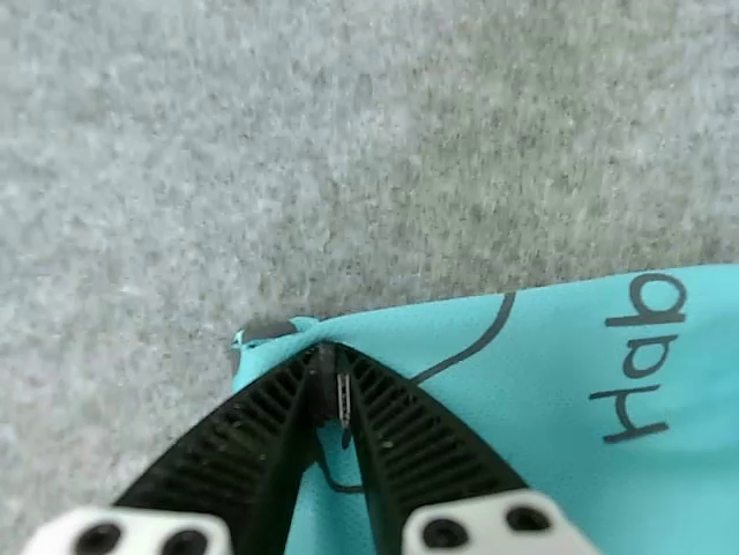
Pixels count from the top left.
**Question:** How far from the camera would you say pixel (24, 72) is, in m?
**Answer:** 0.109 m

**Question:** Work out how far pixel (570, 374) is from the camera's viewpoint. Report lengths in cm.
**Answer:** 12.5 cm

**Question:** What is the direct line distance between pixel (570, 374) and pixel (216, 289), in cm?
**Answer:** 8.4 cm

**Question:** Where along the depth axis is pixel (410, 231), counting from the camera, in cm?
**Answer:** 12.1 cm

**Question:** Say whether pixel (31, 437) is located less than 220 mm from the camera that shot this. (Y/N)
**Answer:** Y

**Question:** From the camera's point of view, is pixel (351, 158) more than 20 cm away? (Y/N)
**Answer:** N

